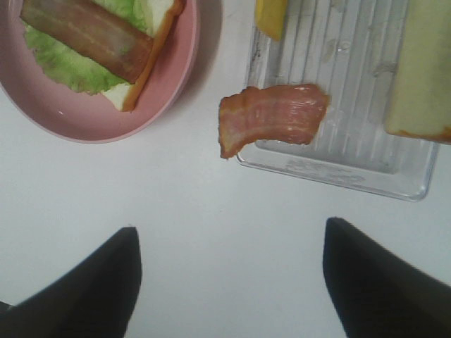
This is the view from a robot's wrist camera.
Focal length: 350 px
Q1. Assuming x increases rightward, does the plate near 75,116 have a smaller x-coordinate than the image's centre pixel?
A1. yes

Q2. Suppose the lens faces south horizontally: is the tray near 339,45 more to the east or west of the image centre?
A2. west

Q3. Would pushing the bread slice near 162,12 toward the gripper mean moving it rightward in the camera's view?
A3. yes

